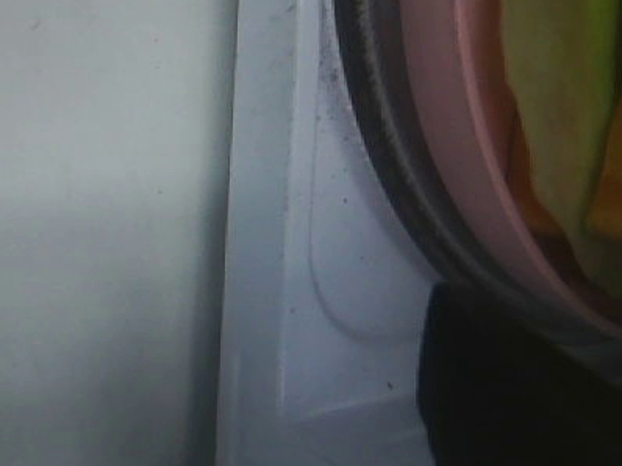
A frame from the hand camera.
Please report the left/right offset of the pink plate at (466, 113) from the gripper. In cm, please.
right 6.3
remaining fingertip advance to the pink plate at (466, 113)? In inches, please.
2.8
